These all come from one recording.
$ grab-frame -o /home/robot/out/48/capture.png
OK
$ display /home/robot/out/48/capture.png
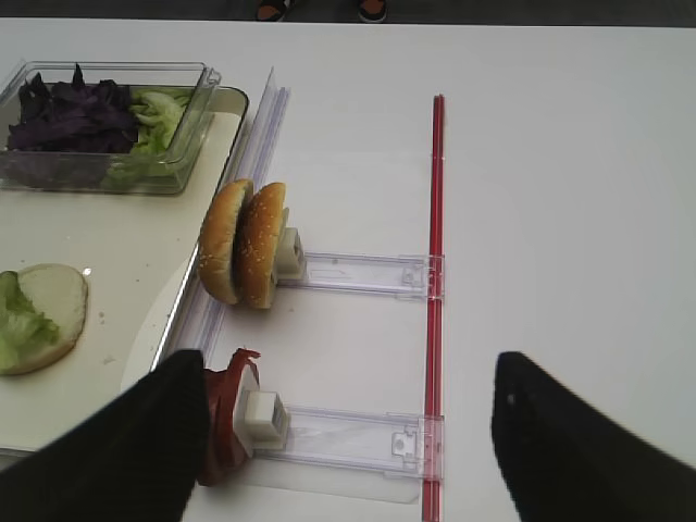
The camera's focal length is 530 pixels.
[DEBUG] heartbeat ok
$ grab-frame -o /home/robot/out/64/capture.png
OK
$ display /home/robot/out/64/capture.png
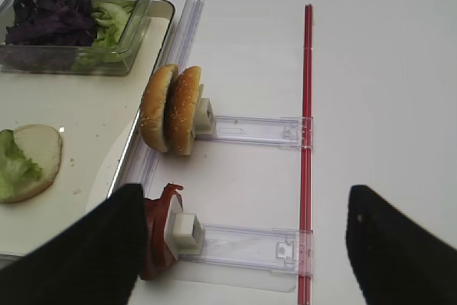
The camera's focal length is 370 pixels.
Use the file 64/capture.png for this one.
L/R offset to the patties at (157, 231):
0.07m to the left
